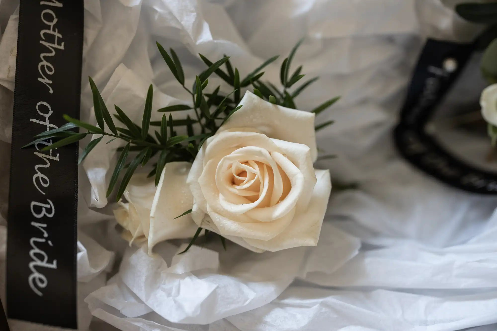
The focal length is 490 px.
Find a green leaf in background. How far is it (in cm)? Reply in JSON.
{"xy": [147, 113], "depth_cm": 21.0}
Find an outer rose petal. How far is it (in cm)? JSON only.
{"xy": [274, 122], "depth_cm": 21.1}
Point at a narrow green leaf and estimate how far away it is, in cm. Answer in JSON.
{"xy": [102, 109], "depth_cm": 20.5}
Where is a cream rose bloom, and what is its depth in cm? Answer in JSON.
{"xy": [262, 178], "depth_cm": 20.0}
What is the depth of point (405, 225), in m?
0.282
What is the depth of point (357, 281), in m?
0.239
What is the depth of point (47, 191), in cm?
20.8
